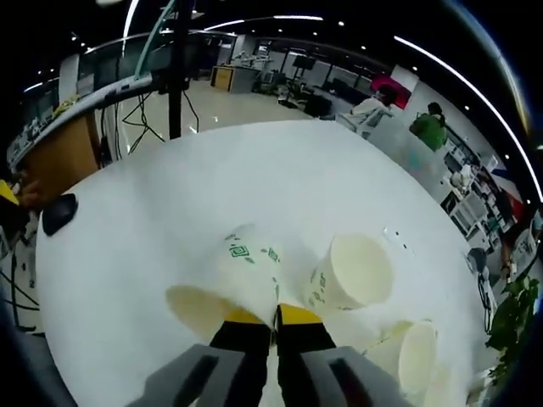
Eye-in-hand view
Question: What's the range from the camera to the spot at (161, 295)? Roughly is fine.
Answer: 145 millimetres.

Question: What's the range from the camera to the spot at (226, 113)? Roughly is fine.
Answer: 2338 millimetres.

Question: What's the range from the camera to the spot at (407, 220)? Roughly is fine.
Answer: 371 millimetres.

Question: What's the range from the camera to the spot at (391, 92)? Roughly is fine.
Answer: 1471 millimetres.

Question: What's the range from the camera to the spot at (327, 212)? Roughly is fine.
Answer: 296 millimetres.

